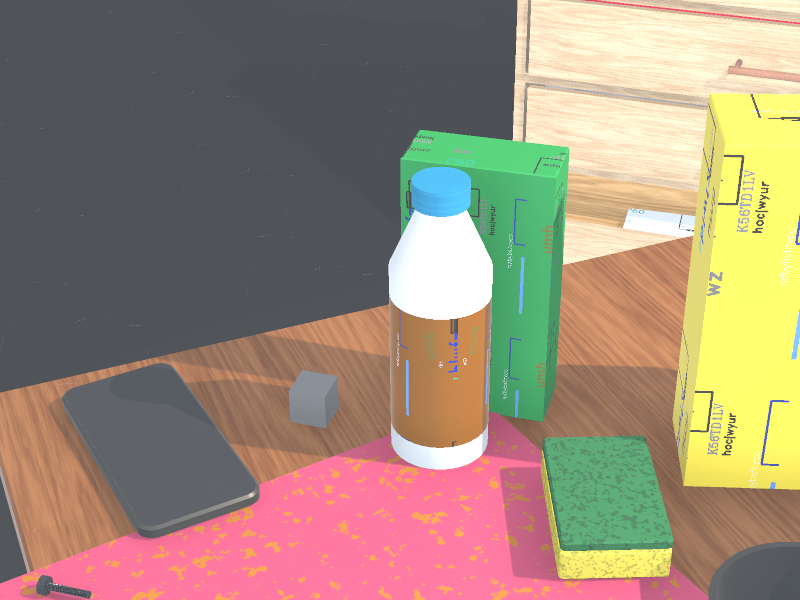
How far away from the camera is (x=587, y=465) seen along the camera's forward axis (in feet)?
2.457

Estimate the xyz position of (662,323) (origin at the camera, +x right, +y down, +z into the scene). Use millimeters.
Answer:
(167, 15, 913)

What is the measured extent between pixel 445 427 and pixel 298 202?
1.791m

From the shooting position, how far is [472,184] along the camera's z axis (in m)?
0.758

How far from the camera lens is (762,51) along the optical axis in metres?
1.855

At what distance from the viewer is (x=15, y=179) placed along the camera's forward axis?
2.621 m

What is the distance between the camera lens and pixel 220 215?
2.497 m

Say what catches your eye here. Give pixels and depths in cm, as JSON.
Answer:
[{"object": "block", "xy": [313, 399], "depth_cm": 81.4}, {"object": "bottle", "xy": [440, 327], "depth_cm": 73.8}]

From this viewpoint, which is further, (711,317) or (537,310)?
(537,310)

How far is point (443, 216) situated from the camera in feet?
2.355

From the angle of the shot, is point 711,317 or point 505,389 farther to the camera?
point 505,389

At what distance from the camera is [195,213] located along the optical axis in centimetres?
250.4

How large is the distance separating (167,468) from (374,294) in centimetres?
149.8

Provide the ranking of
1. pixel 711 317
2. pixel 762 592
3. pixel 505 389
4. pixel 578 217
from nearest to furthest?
pixel 762 592 → pixel 711 317 → pixel 505 389 → pixel 578 217

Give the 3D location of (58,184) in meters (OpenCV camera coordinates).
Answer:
(-0.619, -0.209, 2.602)

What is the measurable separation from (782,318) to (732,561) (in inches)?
7.00

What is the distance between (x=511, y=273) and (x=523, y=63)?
125.4 cm

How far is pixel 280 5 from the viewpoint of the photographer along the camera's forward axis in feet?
11.061
